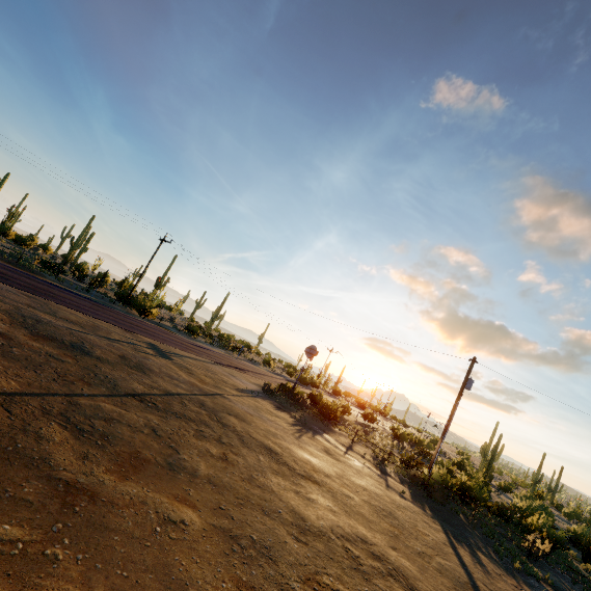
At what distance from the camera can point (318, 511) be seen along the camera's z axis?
326 inches

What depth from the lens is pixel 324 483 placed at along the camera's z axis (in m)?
10.6

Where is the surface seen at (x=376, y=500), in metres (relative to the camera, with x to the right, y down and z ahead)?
(2.95, 7.49, 11.75)

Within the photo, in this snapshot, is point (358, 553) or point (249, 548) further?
point (358, 553)

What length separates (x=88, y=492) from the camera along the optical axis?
4.98 meters

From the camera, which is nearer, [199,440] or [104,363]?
[199,440]

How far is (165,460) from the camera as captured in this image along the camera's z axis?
7131mm

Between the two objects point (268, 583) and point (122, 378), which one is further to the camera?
point (122, 378)

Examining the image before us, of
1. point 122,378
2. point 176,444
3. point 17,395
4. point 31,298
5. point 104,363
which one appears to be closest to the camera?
point 17,395

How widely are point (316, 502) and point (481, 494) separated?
16294mm

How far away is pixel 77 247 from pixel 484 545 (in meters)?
50.3

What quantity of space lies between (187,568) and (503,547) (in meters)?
14.4

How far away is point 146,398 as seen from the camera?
10.3 metres

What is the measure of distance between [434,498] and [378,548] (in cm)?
1099

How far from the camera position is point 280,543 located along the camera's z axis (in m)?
6.07

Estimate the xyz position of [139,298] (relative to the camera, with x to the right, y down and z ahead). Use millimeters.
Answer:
(-15867, 487, 33967)

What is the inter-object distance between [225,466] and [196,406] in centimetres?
413

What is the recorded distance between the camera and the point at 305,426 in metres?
18.8

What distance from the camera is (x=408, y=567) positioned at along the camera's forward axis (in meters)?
7.67

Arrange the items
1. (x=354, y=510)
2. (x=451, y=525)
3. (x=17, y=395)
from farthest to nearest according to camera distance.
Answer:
(x=451, y=525)
(x=354, y=510)
(x=17, y=395)

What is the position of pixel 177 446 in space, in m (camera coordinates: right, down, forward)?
(-2.91, 3.74, 8.04)

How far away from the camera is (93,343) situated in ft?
42.9

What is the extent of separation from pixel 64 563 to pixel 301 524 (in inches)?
196
